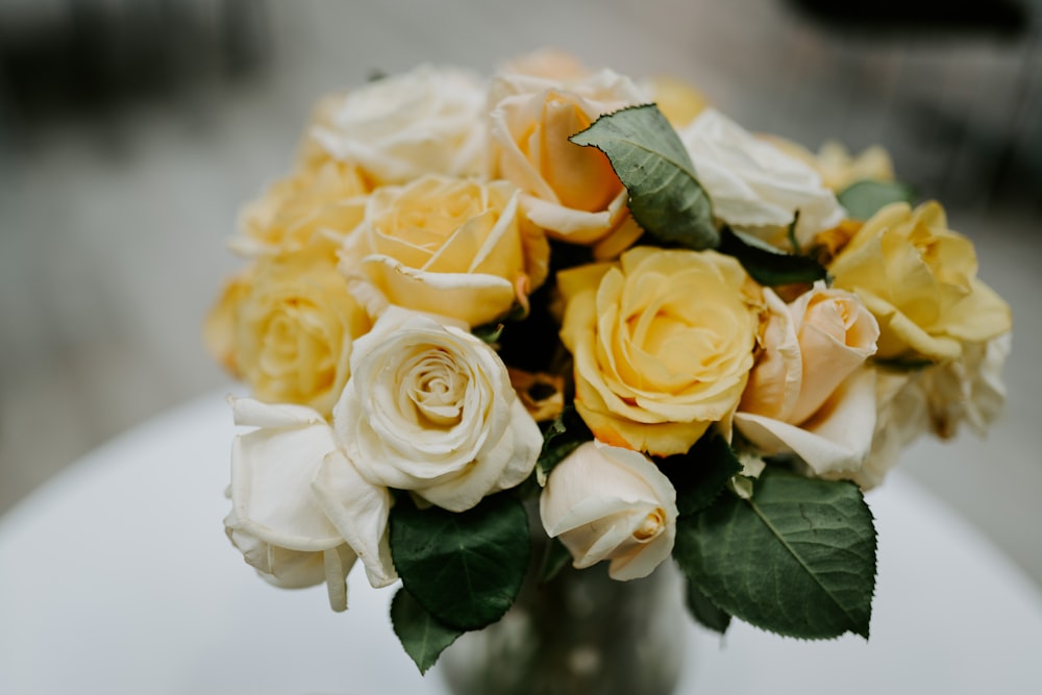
> From this vantage point, how far off is the bouquet of roses (cm)?
41 cm
> Find which of the spot at (606, 593) and the white rose at (294, 504) lies farther from the camera.
the spot at (606, 593)
> Depth of the green leaf at (786, 556) from the viewer (cm)?
41 cm
> the pale yellow rose at (446, 250) further than 17 cm from cam
yes
> How far away from the viewer does the cream colored rose at (433, 414) sit (cm)?
40 cm
> does the spot at (851, 425) sit further than 20 cm away from the lens
yes
